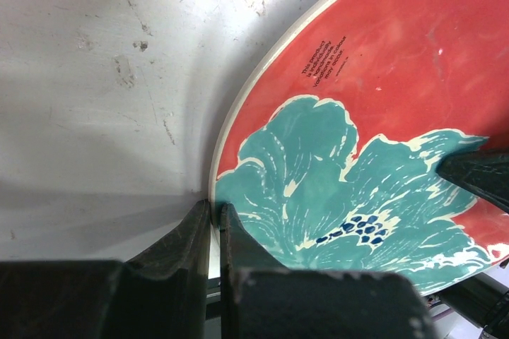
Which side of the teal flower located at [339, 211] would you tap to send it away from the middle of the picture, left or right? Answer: left
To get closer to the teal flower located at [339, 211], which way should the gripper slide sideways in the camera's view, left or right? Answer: right
